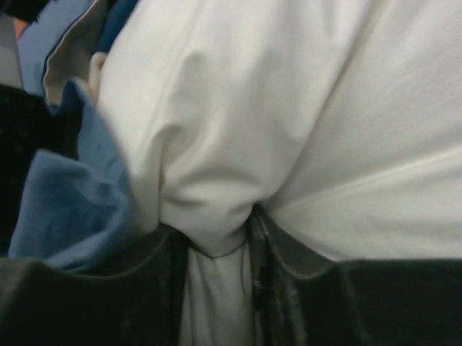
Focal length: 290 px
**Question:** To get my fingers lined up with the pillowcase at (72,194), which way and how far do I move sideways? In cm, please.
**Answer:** The sideways correction needed to align the end effector with the pillowcase at (72,194) is 4.9 cm to the left.

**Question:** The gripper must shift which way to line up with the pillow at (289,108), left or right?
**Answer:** To line up with the pillow at (289,108), the gripper must shift right.

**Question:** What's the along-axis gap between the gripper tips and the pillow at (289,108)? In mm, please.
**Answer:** Along the tool axis, the pillow at (289,108) sits beyond the tool tip by 7 mm.

